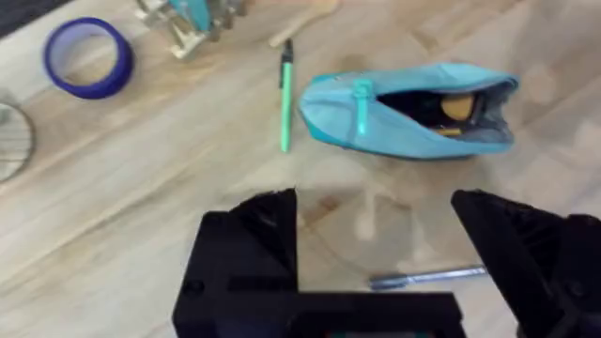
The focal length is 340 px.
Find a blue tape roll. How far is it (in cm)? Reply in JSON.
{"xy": [86, 27], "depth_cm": 42.1}
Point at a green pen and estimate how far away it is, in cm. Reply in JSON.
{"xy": [288, 52], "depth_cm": 43.3}
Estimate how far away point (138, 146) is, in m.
0.418
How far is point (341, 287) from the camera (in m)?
0.399
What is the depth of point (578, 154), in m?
0.430
